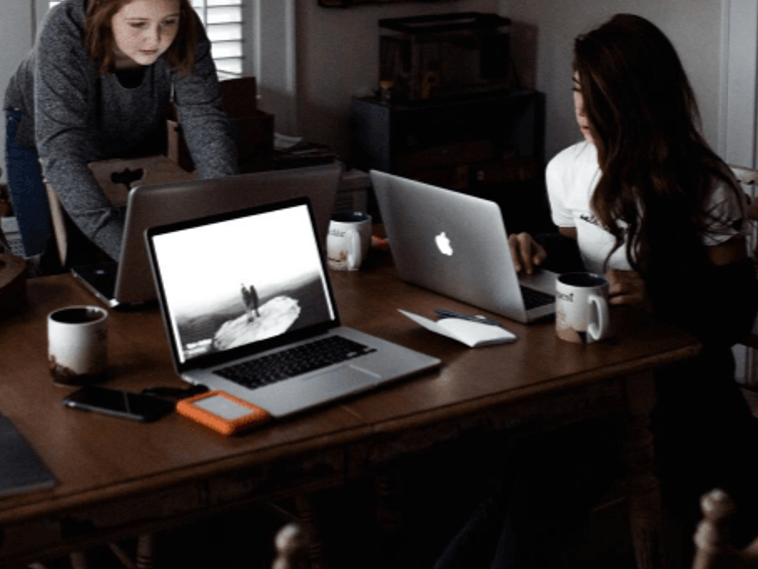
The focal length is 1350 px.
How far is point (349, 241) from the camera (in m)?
2.777
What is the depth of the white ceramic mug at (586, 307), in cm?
228.3
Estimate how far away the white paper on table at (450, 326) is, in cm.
231.8
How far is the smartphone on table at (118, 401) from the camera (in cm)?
202.5
